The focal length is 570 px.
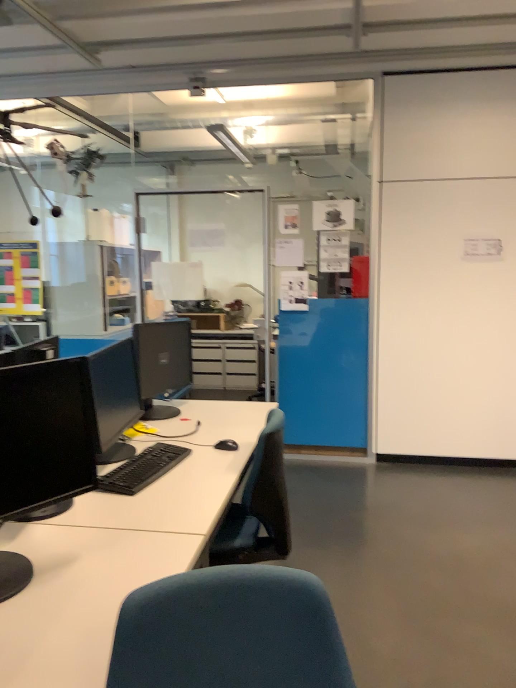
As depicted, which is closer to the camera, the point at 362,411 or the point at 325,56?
the point at 325,56

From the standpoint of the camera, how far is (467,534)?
10.3 ft

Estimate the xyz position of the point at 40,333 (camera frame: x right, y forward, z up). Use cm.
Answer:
(-181, 473, 7)

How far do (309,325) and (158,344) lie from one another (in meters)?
1.74

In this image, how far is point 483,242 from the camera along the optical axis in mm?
4074

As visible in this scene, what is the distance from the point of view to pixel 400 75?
13.1 feet

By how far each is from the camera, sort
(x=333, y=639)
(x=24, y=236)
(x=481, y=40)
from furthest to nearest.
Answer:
(x=24, y=236), (x=481, y=40), (x=333, y=639)

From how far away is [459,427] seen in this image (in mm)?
4277

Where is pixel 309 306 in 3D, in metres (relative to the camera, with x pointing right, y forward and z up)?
(0.38, 4.36, 0.27)

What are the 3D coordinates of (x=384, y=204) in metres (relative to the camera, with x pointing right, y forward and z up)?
(0.90, 4.14, 0.99)

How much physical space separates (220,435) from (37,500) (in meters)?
1.20

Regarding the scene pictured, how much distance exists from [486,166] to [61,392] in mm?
3554

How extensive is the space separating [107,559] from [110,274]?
356 cm

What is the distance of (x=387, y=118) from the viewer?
13.3 ft

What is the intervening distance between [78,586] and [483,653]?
1.66 m

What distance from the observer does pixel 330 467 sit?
168 inches

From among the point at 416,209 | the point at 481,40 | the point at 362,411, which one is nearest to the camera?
the point at 481,40

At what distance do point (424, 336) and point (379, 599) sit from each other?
217 cm

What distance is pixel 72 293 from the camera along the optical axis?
4656 mm

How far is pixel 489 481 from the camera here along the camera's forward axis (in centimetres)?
397

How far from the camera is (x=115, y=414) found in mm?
2299

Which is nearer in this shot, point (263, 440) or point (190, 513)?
point (190, 513)

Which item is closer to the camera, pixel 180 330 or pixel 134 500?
pixel 134 500
